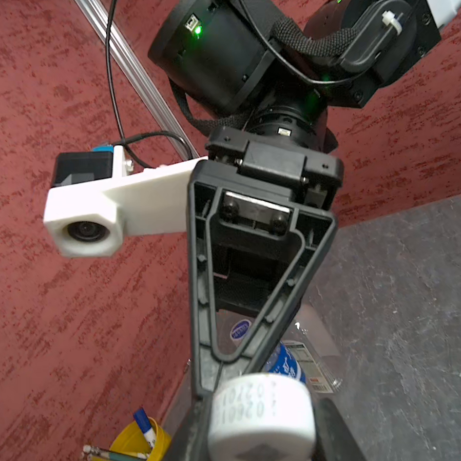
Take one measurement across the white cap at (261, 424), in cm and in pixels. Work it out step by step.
Actual size ≈ 2.5 cm
Opposite edges: (210, 424), (314, 424)
Size in pixels = 314 - 210 = 104 px
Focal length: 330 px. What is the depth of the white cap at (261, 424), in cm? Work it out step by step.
Distance from the camera = focal length × actual size / size in pixels = 330 × 2.5 / 104 = 7.9 cm
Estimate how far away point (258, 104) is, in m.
0.215
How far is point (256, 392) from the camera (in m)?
0.081
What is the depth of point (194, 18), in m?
0.180
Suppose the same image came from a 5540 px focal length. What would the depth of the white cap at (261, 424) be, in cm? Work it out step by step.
Distance from the camera = focal length × actual size / size in pixels = 5540 × 2.5 / 104 = 133.2 cm
